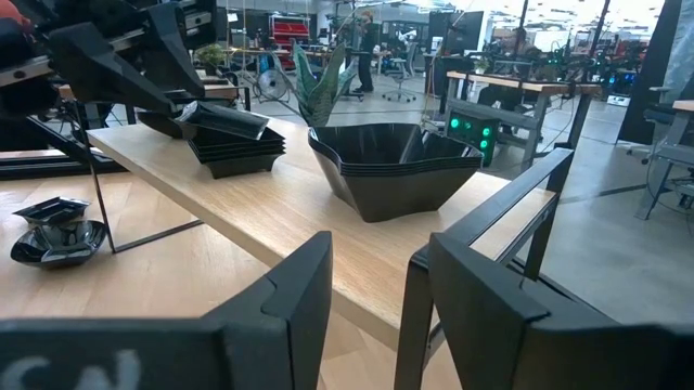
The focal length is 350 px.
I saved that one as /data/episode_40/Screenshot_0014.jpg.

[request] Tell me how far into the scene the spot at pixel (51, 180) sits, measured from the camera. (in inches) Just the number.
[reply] 23.6
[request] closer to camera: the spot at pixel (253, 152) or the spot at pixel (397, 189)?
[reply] spot at pixel (397, 189)
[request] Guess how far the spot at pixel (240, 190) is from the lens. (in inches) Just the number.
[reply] 9.5
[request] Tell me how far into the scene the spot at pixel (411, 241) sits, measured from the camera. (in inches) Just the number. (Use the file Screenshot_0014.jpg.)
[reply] 7.7
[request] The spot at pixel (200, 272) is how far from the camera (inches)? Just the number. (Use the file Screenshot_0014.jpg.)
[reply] 14.6
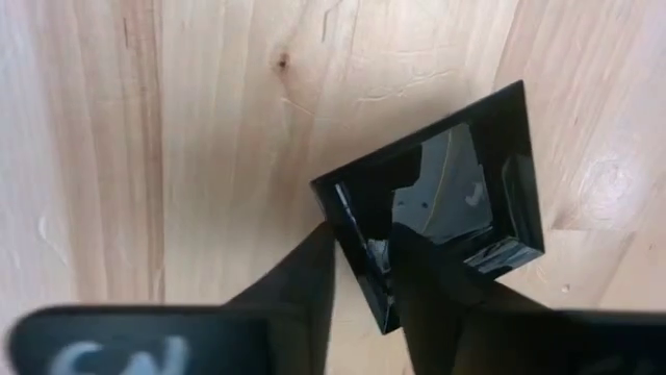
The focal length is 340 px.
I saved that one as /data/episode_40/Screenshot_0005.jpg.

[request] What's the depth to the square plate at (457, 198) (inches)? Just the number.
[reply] 4.0
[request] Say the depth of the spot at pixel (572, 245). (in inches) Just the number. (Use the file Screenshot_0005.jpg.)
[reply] 5.5
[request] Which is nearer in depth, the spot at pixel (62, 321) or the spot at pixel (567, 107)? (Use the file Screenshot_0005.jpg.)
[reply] spot at pixel (62, 321)
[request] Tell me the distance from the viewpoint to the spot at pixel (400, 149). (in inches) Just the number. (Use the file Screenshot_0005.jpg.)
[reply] 3.5
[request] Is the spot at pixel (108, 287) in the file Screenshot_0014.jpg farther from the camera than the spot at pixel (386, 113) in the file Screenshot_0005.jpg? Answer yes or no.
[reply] yes
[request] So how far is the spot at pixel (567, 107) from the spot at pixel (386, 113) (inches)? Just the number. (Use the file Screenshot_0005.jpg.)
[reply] 2.6
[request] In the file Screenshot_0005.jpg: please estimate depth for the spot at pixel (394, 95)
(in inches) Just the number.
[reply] 3.9
